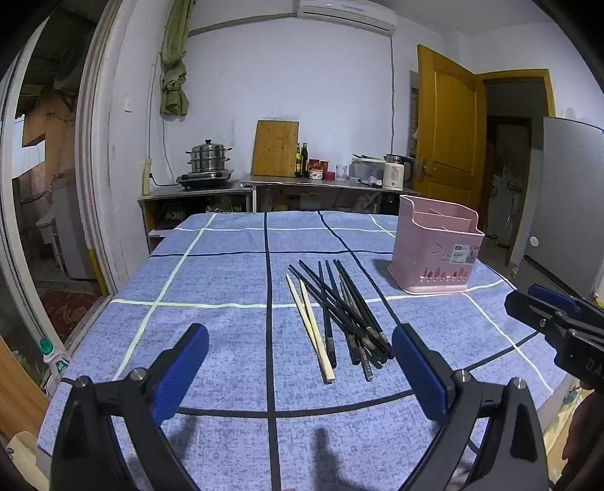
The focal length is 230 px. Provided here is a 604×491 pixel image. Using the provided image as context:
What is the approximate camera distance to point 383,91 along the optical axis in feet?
4.81

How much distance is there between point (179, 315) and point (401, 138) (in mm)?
2064

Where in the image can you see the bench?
[211,340]

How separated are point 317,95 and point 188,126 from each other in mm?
1016

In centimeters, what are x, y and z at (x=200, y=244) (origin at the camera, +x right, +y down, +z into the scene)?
(-20.9, -3.2, 46.7)

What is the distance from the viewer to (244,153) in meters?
1.59

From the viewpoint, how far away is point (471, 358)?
0.659 ft

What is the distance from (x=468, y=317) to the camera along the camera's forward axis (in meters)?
0.27

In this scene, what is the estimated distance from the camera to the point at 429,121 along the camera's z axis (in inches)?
50.28

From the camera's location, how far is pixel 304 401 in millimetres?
176

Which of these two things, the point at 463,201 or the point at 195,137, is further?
the point at 463,201

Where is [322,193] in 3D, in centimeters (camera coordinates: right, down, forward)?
(18.3, -49.9, 171.4)

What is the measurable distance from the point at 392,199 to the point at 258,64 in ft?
5.01

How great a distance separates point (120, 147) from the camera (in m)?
0.87

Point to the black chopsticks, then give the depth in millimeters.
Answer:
[342,310], 296 millimeters

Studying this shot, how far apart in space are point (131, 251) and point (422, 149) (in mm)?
2055

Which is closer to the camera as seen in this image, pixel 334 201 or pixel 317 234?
pixel 317 234

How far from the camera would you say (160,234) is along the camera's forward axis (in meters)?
1.30

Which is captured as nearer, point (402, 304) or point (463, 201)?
point (402, 304)
